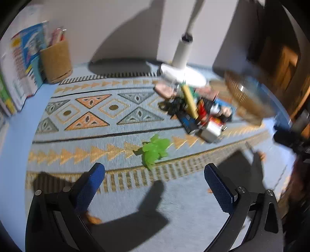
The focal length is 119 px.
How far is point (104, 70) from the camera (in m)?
0.310
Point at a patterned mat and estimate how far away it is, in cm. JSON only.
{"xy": [81, 116], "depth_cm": 19.3}
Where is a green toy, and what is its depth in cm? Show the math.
Pixel: (155, 150)
Edge pixels: (146, 141), (162, 158)
Span in pixels = √((162 - 146)² + (158 - 141)²) = 23 px
Actual span ≈ 3.5 cm
Depth = focal length · actual span / span in pixels = 119 · 3.5 / 23 = 18.1 cm
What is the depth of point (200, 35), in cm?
32.1
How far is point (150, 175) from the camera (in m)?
0.155
